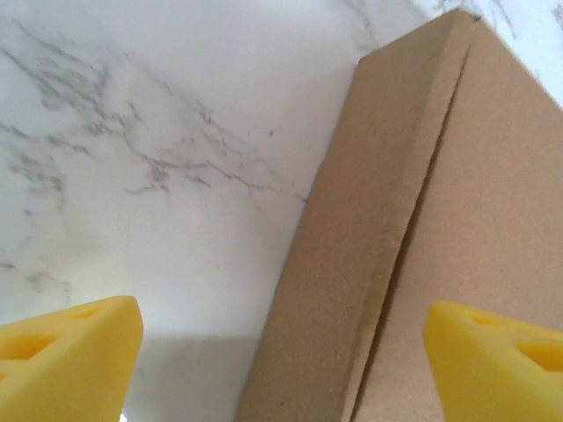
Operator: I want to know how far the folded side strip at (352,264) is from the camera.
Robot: Around 108 mm.
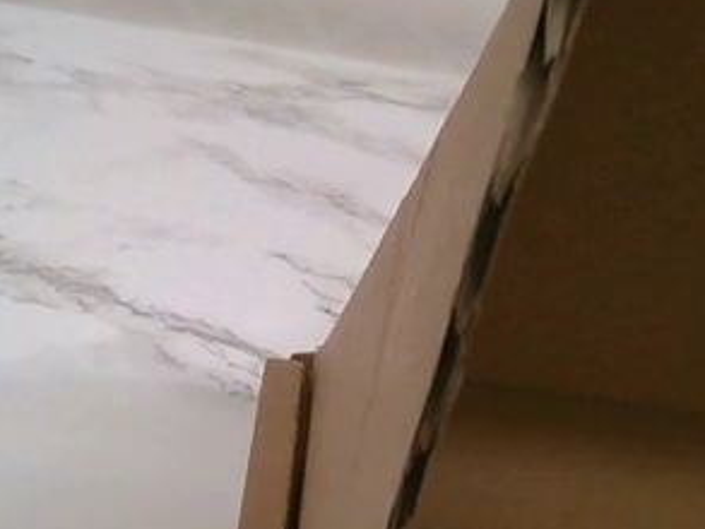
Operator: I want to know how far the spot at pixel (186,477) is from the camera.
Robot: Around 227 mm.
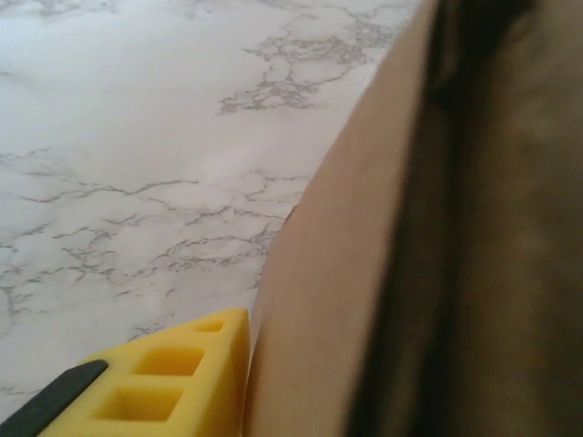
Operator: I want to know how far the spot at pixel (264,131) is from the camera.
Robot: Around 214 mm.
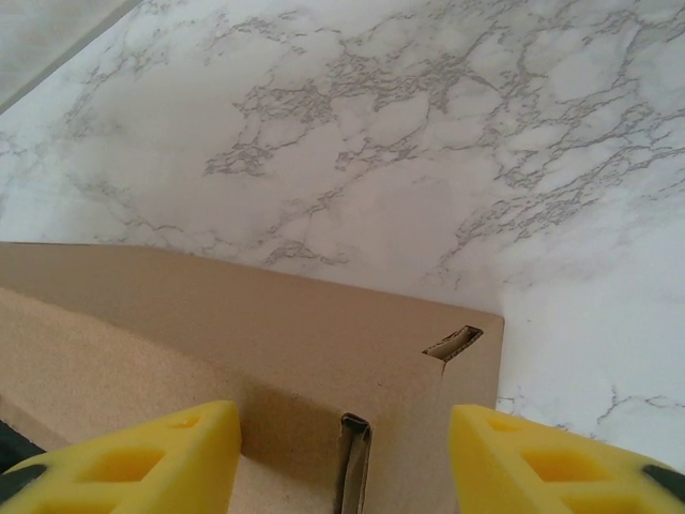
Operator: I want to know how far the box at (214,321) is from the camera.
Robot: Around 136 mm.
